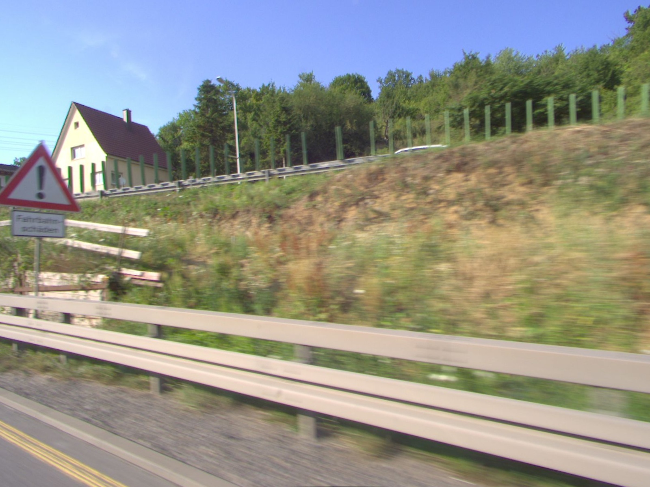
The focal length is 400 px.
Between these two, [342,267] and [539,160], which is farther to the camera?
[539,160]

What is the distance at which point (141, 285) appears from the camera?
864cm

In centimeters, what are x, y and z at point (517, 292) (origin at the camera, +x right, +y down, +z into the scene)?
(265, 65, 539)

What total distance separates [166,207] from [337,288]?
1088 cm

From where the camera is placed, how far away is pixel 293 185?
14.0m

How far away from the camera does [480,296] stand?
202 inches

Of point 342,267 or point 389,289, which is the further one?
point 342,267

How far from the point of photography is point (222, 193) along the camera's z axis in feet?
50.3

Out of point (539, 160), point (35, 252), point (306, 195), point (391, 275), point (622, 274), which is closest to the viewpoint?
point (622, 274)

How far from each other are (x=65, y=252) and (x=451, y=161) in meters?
9.72

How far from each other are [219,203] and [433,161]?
7.51m

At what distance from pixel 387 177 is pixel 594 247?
730 cm

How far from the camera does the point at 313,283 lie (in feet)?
20.3

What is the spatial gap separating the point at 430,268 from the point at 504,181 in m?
5.21

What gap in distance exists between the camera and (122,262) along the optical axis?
9.50 metres

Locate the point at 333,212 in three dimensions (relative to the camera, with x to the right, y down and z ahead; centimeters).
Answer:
(26, -86, 1162)

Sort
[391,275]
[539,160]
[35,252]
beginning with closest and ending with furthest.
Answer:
[391,275]
[539,160]
[35,252]

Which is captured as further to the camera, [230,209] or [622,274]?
[230,209]

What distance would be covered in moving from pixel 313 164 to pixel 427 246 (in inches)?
386

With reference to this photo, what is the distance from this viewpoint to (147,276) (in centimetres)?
818

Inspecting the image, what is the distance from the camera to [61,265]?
29.8ft

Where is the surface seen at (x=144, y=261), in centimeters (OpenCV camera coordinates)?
(-412, 40, 926)

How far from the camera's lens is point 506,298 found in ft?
17.8
